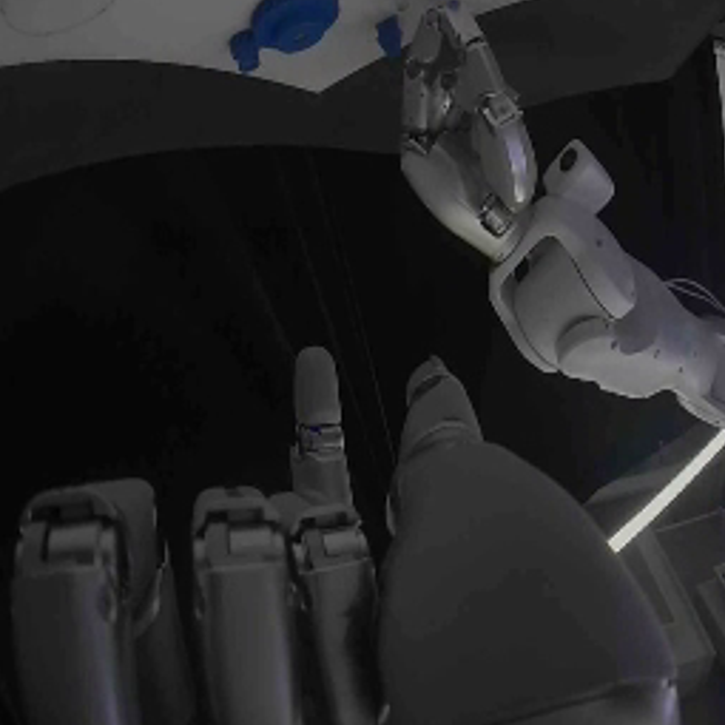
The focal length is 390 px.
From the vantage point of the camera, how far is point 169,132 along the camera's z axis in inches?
13.24

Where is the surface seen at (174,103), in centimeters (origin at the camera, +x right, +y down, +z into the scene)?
(-16.2, -18.3, 29.2)

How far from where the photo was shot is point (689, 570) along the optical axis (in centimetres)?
184.1

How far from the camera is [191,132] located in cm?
36.3

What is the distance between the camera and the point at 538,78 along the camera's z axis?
497mm

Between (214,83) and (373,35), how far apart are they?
0.450ft

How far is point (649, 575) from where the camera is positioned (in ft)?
6.280

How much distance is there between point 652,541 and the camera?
2027 millimetres

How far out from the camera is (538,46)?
15.04 inches

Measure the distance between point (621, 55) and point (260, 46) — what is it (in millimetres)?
479

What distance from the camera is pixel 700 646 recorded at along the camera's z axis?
60.11 inches

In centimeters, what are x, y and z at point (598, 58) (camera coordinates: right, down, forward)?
(30.8, -35.6, 41.9)

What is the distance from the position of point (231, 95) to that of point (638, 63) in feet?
1.825

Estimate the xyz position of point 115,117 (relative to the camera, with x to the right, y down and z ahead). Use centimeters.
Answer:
(-19.8, -16.4, 26.0)

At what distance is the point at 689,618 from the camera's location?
5.439 ft
